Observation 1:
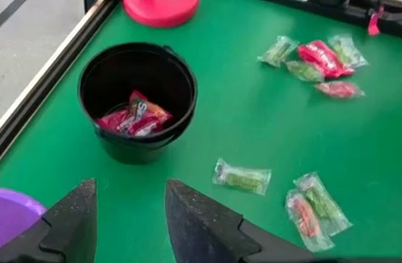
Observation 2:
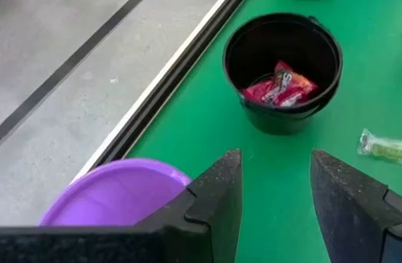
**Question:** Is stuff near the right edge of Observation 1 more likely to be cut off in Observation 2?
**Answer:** Yes

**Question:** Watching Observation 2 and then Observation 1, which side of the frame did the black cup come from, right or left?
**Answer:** Right

